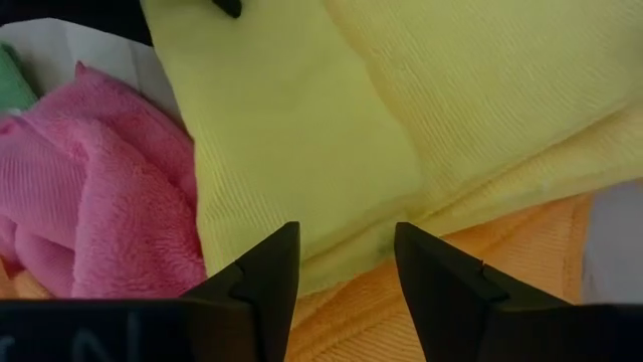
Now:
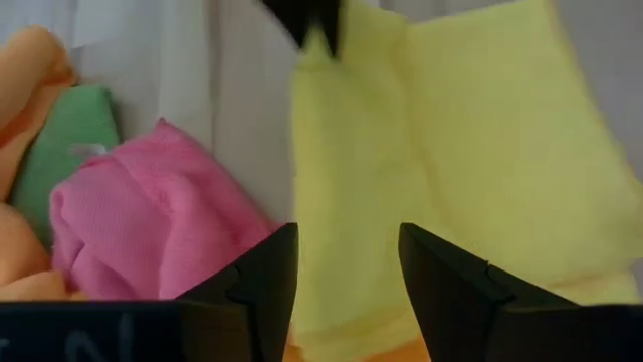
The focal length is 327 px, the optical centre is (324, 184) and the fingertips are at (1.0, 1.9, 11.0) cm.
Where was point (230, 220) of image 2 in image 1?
[162, 162]
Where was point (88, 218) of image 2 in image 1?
[7, 191]
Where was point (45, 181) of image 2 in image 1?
out of view
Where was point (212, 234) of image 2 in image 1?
[136, 179]
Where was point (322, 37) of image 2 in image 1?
out of view
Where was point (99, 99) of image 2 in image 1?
[2, 58]
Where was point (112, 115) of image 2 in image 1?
[21, 74]
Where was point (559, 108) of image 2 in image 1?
out of view
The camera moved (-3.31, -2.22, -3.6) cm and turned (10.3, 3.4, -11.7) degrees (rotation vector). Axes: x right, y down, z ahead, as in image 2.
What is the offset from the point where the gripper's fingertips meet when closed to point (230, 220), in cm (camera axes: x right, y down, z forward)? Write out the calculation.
Same point in image 1: (162, 162)
Lens distortion: small
With the camera's turn undone = (162, 162) rotated by (-10.3, -3.4, 11.7) degrees = (140, 185)
Shift in x = 140 - 230 = -90 px
Pixels from centre = 140 - 324 = -184 px
Depth = (focal length × move right - pixels from centre × move ahead) / shift = (327 × (-3.31) - (-184) × (-3.6)) / (-90) = (-1082.37 - 662.4) / (-90) = -1744.77 / (-90) = 19.4 cm
Right of the camera = (x - centre x) × depth / focal length = (230 - 324) × 19.4 / 327 = -5.6 cm
Down from the camera = (y - centre y) × depth / focal length = (220 - 184) × 19.4 / 327 = 2.1 cm
Offset = (right, down, depth) - fingertips = (-5.6, 2.1, 19.4) - (1.0, 1.9, 11.0) = (-6.6, 0.2, 8.4) cm
Between the fingers? no
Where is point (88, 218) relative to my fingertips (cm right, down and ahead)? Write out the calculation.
Same point in image 1: (7, 191)
Lens distortion: small
With the camera's turn undone = (7, 191) rotated by (-10.3, -3.4, 11.7) degrees = (-34, 181)
Shift in x = -34 - 88 = -122 px
Pixels from centre = -34 - 324 = -358 px
Depth = (focal length × move right - pixels from centre × move ahead) / shift = (327 × (-3.31) - (-358) × (-3.6)) / (-122) = (-1082.37 - 1288.8) / (-122) = -2371.17 / (-122) = 19.4 cm
Right of the camera ≈ -14.2 cm
Down from the camera ≈ 2.1 cm
Offset = (right, down, depth) - fingertips = (-14.2, 2.1, 19.4) - (1.0, 1.9, 11.0) = (-15.2, 0.2, 8.4) cm
Between the fingers? no
